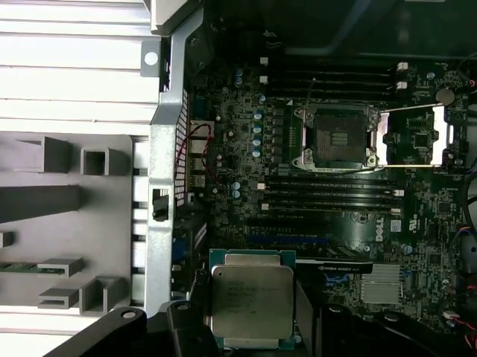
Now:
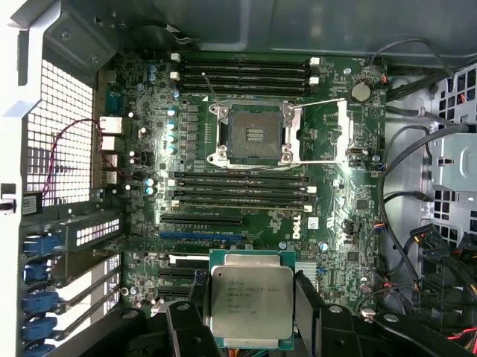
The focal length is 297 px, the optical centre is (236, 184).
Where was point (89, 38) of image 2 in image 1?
[204, 43]
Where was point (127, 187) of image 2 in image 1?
[215, 191]
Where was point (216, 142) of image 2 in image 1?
[302, 146]
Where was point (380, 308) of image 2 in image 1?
[461, 310]
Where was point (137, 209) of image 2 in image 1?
[221, 212]
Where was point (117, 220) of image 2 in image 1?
[206, 223]
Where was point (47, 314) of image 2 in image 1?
hidden
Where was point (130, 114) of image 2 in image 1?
[218, 118]
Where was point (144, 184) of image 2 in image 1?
[229, 188]
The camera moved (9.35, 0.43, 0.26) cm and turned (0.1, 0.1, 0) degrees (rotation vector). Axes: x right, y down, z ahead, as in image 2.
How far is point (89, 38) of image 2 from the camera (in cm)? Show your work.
Same point in image 1: (204, 43)
Lens distortion: small
With the camera's turn undone = (204, 43) rotated by (-0.1, -0.1, 0) degrees = (204, 44)
Parallax in x = 204 − 89 = 115 px
Pixels from centre = 204 − 236 = -32 px
Depth = (focal length × move right − pixels from centre × move ahead) / parallax = (297 × 9.35 − (-32) × 0.26) / 115 = (2776.95 − (-8.32)) / 115 = 2785.27 / 115 = 24.2 cm
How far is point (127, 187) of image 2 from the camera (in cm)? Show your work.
Same point in image 1: (215, 191)
Lens distortion: small
With the camera's turn undone = (215, 191) rotated by (-0.1, -0.1, 0) degrees = (214, 192)
Parallax in x = 214 − 127 = 87 px
Pixels from centre = 214 − 236 = -22 px
Depth = (focal length × move right − pixels from centre × move ahead) / parallax = (297 × 9.35 − (-22) × 0.26) / 87 = (2776.95 − (-5.72)) / 87 = 2782.67 / 87 = 32.0 cm
